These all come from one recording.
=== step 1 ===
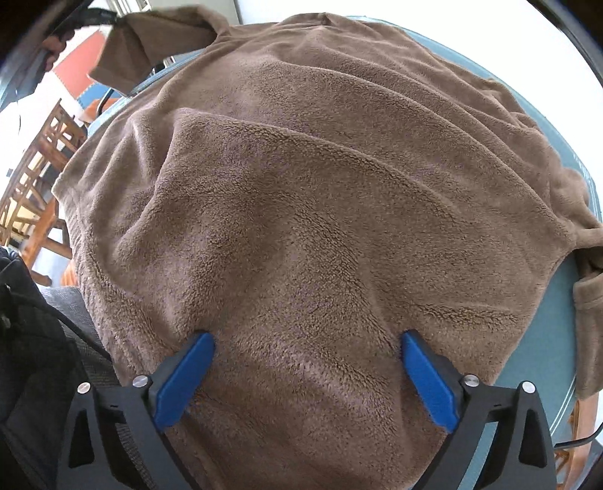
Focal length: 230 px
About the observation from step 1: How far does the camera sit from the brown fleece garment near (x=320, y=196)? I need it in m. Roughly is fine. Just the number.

0.12

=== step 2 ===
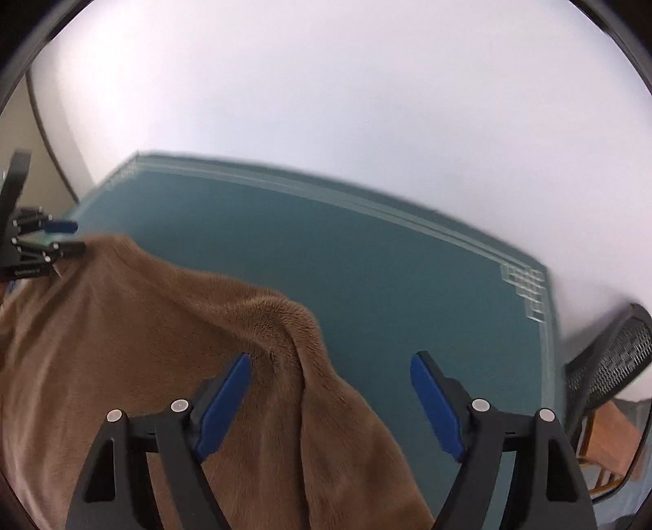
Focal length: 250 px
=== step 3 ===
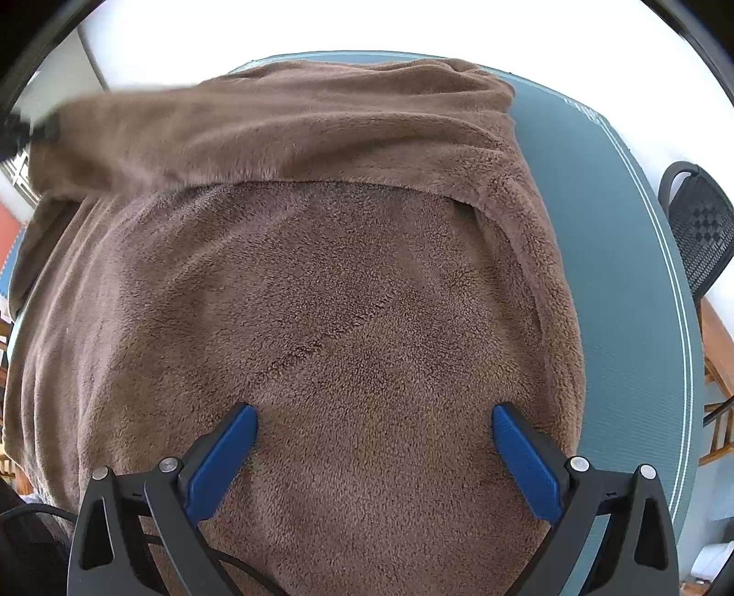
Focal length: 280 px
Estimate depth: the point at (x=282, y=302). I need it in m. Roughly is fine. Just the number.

0.13

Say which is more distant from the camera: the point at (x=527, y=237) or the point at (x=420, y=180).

point at (x=420, y=180)

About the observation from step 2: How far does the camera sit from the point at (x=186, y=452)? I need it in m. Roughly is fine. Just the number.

0.05

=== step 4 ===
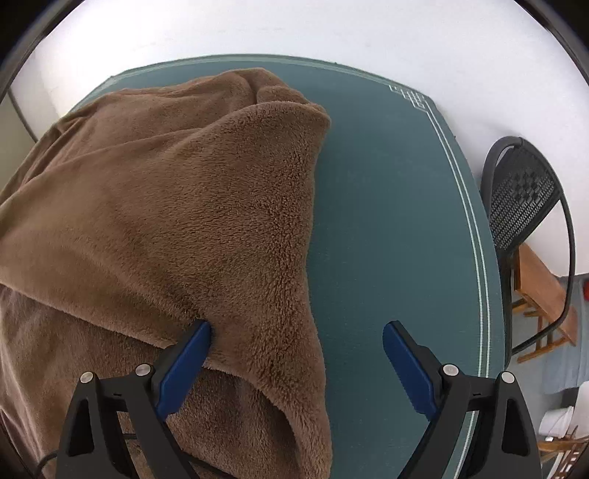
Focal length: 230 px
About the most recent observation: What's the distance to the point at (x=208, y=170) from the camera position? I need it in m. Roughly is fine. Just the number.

0.12

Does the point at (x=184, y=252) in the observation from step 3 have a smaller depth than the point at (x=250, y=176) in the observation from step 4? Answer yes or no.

No.

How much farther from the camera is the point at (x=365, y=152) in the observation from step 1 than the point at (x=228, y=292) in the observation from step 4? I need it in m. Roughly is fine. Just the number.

0.02

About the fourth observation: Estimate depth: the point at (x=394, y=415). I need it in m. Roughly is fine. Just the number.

0.11

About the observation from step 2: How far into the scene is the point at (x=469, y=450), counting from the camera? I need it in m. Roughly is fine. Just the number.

0.05

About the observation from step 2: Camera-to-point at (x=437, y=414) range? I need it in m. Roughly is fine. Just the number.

0.08

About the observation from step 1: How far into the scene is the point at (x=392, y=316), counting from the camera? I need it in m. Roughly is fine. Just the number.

0.11

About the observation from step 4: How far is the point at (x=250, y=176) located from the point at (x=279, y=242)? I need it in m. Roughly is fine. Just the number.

0.04

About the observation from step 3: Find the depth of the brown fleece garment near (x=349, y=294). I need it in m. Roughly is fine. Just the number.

0.13

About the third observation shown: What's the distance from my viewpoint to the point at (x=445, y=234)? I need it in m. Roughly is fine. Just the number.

0.14

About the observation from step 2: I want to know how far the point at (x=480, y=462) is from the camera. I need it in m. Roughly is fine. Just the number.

0.04

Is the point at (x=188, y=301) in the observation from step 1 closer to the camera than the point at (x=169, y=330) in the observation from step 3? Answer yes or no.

Yes.

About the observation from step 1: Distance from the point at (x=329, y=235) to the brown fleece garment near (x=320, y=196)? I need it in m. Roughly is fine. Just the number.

0.02

